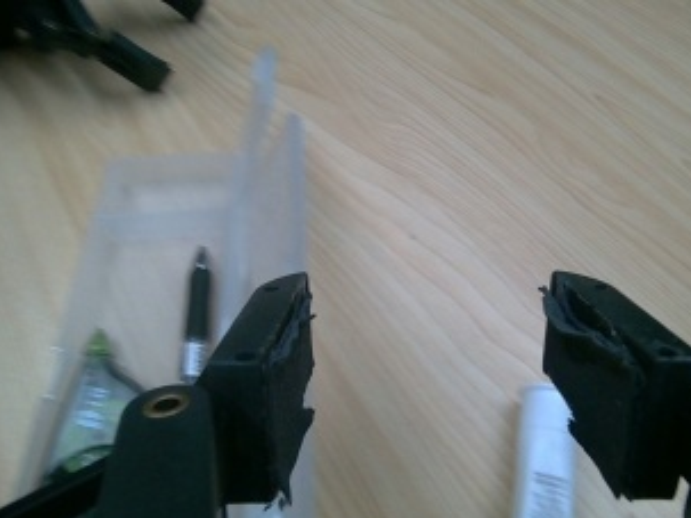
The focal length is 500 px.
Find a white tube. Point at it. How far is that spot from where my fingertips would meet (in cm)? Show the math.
Where the fingertips would meet: pixel (426, 302), depth: about 11.2 cm
White tube: pixel (541, 473), depth: about 18.8 cm
Forward = object depth - fingertip depth = 18.8 - 11.2 = 7.6 cm
Right of the fingertips: about 5.0 cm
Down from the fingertips: about 6.9 cm
Straight-line distance = sqrt(forward^2 + right^2 + down^2) = sqrt(7.6^2 + 5.0^2 + 6.9^2) = 11.4 cm
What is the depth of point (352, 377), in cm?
23.0
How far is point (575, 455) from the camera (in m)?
0.195
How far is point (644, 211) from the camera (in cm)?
29.1
